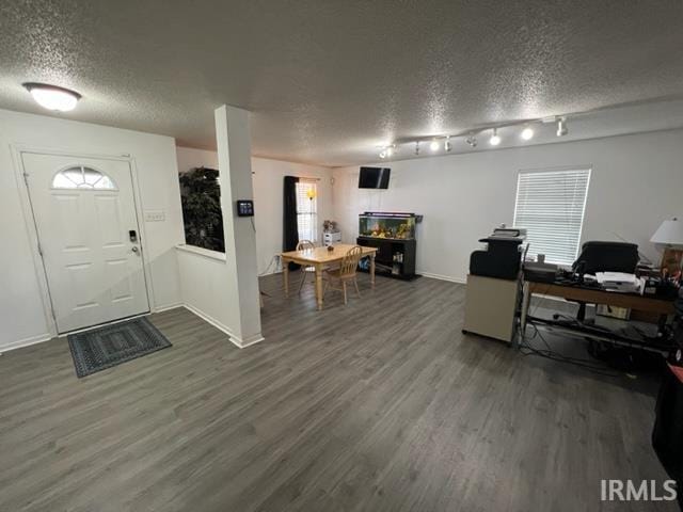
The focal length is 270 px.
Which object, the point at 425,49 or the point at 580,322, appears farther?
the point at 580,322

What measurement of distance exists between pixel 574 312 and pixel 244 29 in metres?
4.82

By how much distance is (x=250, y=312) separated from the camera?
283 cm

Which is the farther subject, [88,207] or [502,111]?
[88,207]

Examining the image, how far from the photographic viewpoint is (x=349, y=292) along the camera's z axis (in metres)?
4.52

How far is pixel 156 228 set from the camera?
3.62 metres

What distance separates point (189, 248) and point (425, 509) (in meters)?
3.60

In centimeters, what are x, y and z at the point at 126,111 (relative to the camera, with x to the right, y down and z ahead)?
(-207, -139, 259)

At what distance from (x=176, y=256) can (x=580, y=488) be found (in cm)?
451

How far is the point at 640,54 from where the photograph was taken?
1.60 meters

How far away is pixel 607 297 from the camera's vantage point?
2.40 metres

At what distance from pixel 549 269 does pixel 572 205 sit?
2020 millimetres

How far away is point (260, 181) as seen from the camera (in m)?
5.34

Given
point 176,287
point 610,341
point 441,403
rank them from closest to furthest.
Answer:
point 441,403 < point 610,341 < point 176,287

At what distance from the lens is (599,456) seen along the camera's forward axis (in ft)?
5.22

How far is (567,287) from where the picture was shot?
101 inches

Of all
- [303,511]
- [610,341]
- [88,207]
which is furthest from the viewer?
[88,207]

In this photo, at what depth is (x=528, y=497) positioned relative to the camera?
53.7 inches

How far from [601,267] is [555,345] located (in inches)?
43.3

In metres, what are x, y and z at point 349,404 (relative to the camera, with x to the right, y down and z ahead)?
(0.06, 1.11, 2.01)

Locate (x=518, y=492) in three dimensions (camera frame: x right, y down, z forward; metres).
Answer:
(0.91, 1.22, 1.39)

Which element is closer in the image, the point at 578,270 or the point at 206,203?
the point at 578,270

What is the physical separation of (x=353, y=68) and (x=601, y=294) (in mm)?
2846
